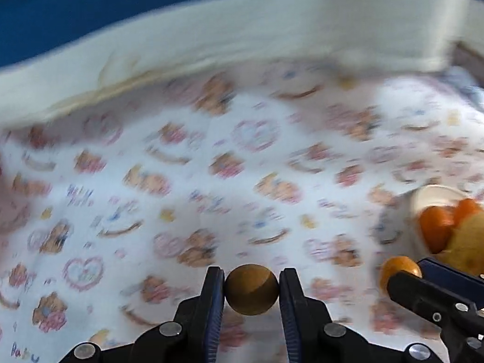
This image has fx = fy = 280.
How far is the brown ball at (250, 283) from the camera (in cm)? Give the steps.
True size ≈ 2.2 cm
Opposite edges: (249, 264), (254, 315)
Size in pixels = √((254 - 249)² + (315 - 264)²) = 51 px
Depth = focal length · true size / size in pixels = 280 · 2.2 / 51 = 12.1 cm
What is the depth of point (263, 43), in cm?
14.8
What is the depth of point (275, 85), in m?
0.207
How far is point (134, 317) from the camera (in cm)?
17.7
